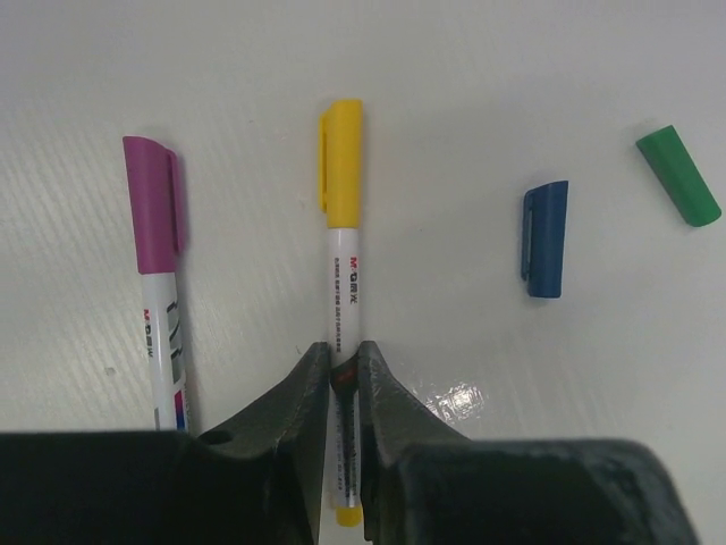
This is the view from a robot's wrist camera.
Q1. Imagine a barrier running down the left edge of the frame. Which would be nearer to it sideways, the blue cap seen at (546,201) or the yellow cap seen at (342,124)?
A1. the yellow cap

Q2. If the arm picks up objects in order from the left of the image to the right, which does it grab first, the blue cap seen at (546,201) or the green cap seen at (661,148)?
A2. the blue cap

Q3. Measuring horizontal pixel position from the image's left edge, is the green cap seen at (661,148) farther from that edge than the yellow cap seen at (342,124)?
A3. yes

